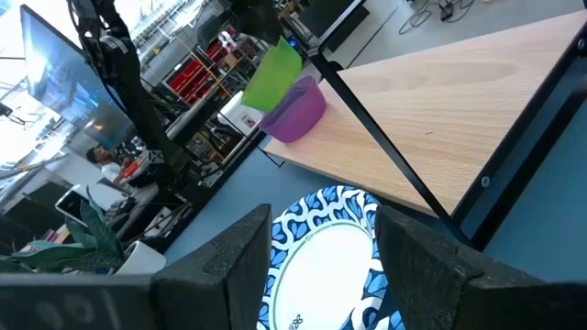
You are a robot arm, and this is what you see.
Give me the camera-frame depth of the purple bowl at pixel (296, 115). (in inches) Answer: The camera is 17.9 inches from the purple bowl at pixel (296, 115).
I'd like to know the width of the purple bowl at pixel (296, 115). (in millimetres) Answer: Close to 65 millimetres.
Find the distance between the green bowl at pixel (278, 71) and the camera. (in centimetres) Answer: That's 44.4 centimetres.
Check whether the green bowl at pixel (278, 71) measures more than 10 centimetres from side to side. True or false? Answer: False.
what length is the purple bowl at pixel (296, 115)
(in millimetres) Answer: I'd say 105 millimetres.
